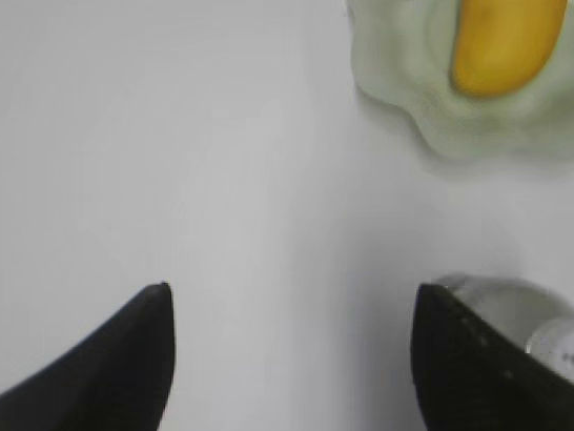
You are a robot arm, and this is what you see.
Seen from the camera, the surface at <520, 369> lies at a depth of 0.085 m.
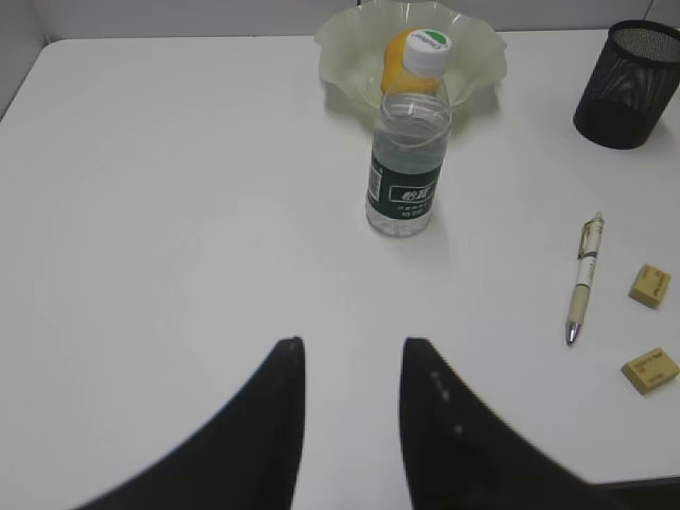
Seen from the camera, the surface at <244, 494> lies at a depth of 0.064 m.
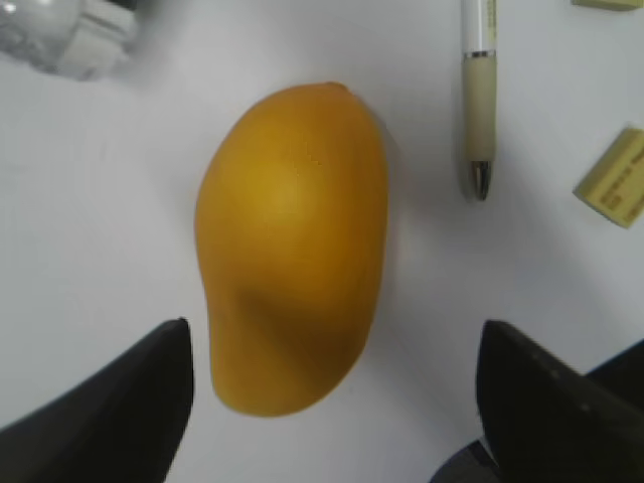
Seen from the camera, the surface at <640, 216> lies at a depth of 0.206 m.
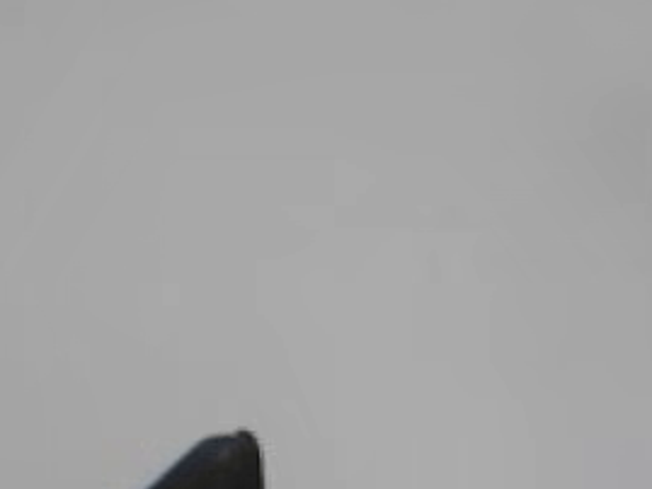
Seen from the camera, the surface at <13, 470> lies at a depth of 0.401 m.
